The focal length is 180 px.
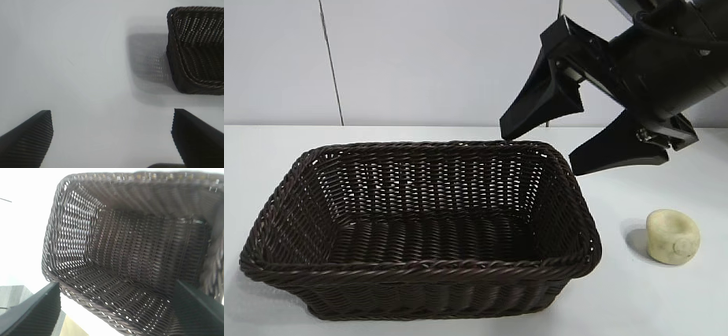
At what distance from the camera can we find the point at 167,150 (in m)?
0.34

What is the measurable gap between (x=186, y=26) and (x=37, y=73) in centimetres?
35.7

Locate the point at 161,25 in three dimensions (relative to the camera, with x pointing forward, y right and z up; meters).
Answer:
(0.510, 0.132, 0.152)

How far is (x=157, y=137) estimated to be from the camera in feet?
1.14

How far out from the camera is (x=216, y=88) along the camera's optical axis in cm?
31.6

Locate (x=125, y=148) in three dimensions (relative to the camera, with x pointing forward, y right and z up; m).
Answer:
(0.330, 0.021, -0.125)

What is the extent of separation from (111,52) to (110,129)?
0.626 feet

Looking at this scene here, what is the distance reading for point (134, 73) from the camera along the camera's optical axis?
0.42 meters

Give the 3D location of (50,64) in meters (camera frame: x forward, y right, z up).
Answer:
(0.414, -0.145, 0.033)

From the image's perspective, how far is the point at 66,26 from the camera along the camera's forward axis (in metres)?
0.48

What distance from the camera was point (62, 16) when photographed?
1.636 ft

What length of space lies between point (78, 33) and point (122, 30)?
118mm

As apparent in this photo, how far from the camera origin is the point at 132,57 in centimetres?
44.4

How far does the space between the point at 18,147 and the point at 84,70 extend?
1.121 ft

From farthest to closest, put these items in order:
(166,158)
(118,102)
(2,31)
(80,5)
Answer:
(80,5) > (2,31) > (118,102) > (166,158)

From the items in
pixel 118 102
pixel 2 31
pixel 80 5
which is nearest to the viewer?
pixel 118 102

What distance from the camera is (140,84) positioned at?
405 millimetres

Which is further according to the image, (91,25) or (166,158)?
(91,25)

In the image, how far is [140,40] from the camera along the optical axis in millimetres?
475

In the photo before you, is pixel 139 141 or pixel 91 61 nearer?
pixel 139 141

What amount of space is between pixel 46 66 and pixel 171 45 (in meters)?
0.28

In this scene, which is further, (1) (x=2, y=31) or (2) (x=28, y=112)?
(1) (x=2, y=31)

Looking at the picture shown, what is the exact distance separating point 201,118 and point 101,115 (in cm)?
20.9
